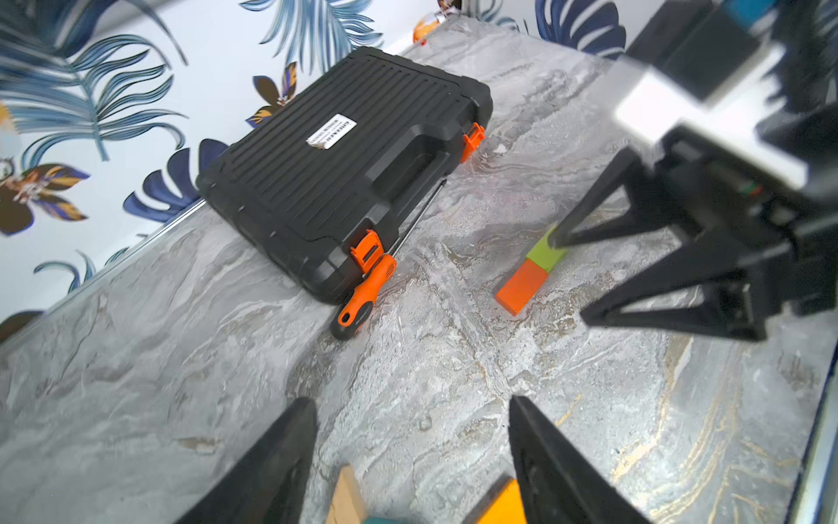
Operator: teleop check: sideways distance from claw to the yellow block at (504, 503)?
Robot: 3.1 inches to the right.
Operator: Distance from the end of the fingers to the orange block at (528, 279), please.
Robot: 10.7 inches.
Operator: From the wrist camera, does the green block at (548, 263) show up left or right of the gripper?
Robot: Right.
Operator: Is the gripper going to be short of the green block at (548, 263) even after moving 7 inches in the direction it points?
Robot: Yes.
Operator: In the approach direction, what's the distance between the fingertips and the yellow block at (504, 503)?
Robot: 2.6 inches.
